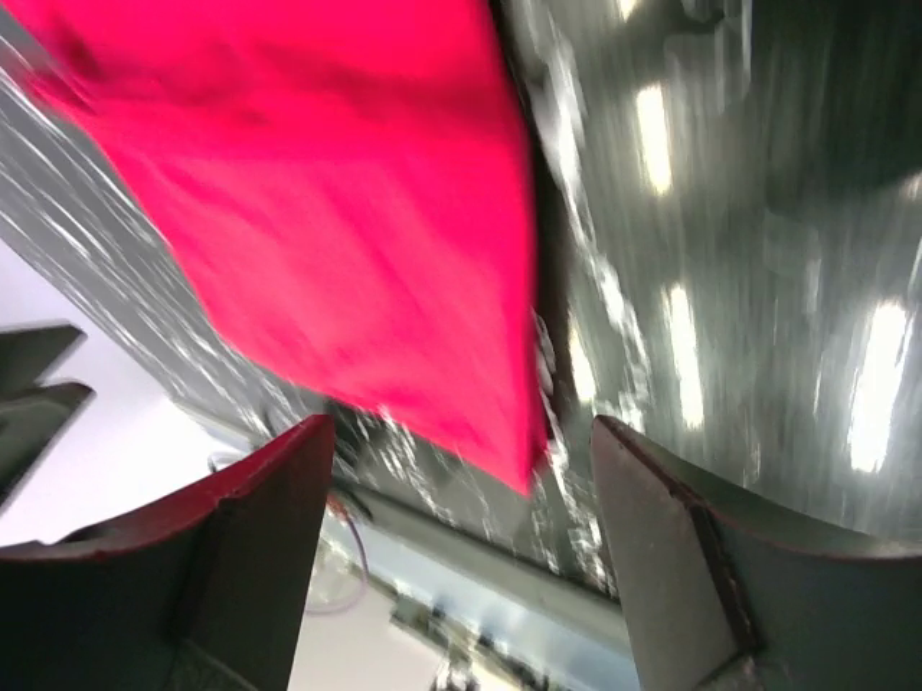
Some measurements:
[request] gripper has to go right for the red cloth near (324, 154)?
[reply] no
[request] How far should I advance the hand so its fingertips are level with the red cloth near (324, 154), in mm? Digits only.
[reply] 81
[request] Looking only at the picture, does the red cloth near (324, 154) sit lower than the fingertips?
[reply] no
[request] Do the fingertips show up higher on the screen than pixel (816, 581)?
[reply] yes
